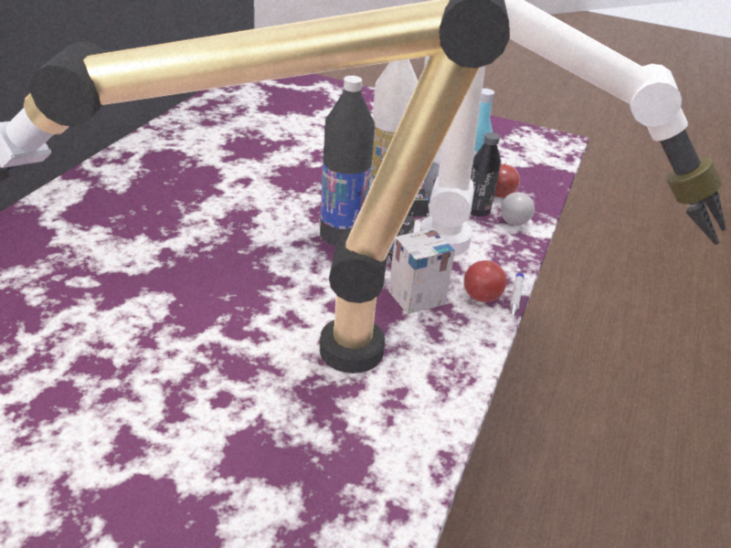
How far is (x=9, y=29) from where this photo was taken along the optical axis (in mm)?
1260

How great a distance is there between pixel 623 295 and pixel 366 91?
1194mm

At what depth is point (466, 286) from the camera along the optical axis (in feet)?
4.040

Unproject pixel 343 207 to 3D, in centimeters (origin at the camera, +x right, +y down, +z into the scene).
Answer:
(-4.1, -12.0, 130.3)

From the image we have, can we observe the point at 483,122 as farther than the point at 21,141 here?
Yes

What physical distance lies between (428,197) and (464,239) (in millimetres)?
173

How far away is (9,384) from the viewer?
40.04 inches

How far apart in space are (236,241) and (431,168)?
1.362 ft

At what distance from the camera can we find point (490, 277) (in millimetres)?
1207

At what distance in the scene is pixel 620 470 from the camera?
6.177 feet

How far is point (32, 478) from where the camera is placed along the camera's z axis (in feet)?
2.939

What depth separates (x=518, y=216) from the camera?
1422mm

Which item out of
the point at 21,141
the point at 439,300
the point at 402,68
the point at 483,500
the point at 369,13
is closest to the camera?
the point at 369,13

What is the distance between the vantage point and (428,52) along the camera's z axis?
0.810 meters

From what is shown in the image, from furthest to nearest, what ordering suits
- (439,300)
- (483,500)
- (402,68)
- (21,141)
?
(483,500) → (402,68) → (439,300) → (21,141)

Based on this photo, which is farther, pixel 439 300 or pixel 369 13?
pixel 439 300

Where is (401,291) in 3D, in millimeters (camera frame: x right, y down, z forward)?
(61, 30, 1209)

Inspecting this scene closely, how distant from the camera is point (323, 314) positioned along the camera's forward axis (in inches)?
46.90

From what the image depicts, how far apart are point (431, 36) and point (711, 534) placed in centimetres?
151.7

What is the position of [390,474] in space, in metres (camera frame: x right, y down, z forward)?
(0.033, 0.263, 0.942)

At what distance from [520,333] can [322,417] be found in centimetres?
140.0

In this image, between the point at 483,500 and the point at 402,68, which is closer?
the point at 402,68

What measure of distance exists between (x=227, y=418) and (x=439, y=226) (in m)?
0.559
